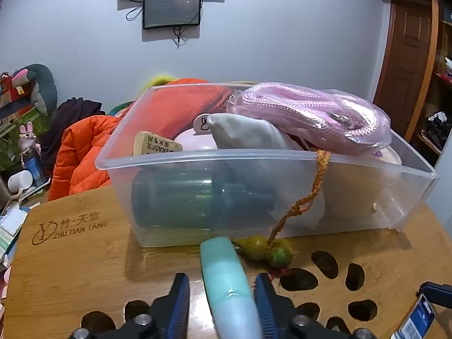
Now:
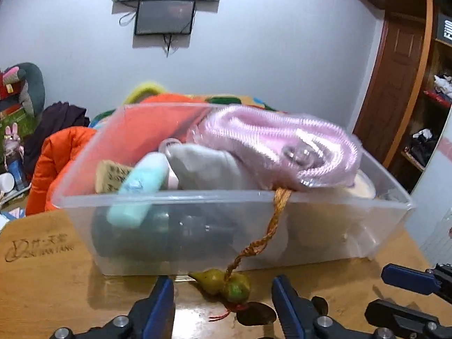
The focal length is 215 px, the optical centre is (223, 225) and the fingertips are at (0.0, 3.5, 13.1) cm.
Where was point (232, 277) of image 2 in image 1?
[277, 241]
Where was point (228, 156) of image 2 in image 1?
[268, 124]
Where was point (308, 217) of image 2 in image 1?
[341, 184]
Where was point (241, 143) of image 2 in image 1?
[284, 109]
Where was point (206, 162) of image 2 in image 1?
[247, 129]
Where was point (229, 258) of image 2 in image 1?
[270, 226]
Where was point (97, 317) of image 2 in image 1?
[134, 291]
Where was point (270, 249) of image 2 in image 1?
[310, 214]
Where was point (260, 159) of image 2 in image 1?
[307, 121]
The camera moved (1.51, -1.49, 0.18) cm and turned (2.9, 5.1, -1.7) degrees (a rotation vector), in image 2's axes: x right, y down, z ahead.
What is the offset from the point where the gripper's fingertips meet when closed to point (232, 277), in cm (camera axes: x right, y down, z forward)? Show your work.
Match in image 1: (277, 241)
Lens distortion: small
Without the rotation = (277, 241) rotated by (-2.9, -5.1, 1.7) degrees = (257, 253)
Disparity in x = 257 - 232 = 25 px
Pixels from centre = 257 - 223 = 34 px
Depth = (focal length × move right - pixels from centre × move ahead) / disparity = (215 × 1.51 - 34 × 0.18) / 25 = (324.65 - 6.12) / 25 = 318.53 / 25 = 12.7 cm
Right of the camera = (x - centre x) × depth / focal length = (232 - 223) × 12.7 / 215 = 0.5 cm
Down from the camera = (y - centre y) × depth / focal length = (277 - 225) × 12.7 / 215 = 3.1 cm
From the fingertips = (right, down, depth) - fingertips = (0.5, 3.1, 12.7) - (0.0, 3.5, 13.1) = (0.5, -0.4, -0.4) cm
Would the fingertips close on that exact spot? yes
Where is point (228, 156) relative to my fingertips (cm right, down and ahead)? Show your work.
Match in image 1: (268, 124)
Lens distortion: too large to triangulate
Estimated depth ≈ 12.4 cm
Right of the camera = (x - centre x) × depth / focal length = (228 - 223) × 12.4 / 215 = 0.3 cm
Down from the camera = (y - centre y) × depth / focal length = (156 - 225) × 12.4 / 215 = -4.0 cm
From the fingertips = (right, down, depth) - fingertips = (0.3, -4.0, 12.4) - (0.0, 3.5, 13.1) = (0.3, -7.5, -0.7) cm
Would the fingertips close on that exact spot? no
